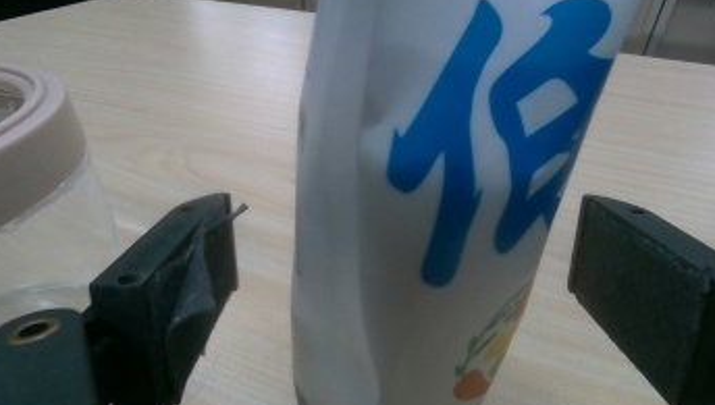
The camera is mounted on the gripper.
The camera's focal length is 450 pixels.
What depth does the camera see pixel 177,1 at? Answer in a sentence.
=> I'd say 57 centimeters.
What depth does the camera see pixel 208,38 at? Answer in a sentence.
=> I'd say 45 centimeters.
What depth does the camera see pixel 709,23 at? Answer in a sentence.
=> I'd say 131 centimeters.
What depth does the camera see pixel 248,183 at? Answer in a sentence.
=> I'd say 24 centimeters.
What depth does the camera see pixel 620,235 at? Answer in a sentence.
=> I'd say 8 centimeters.
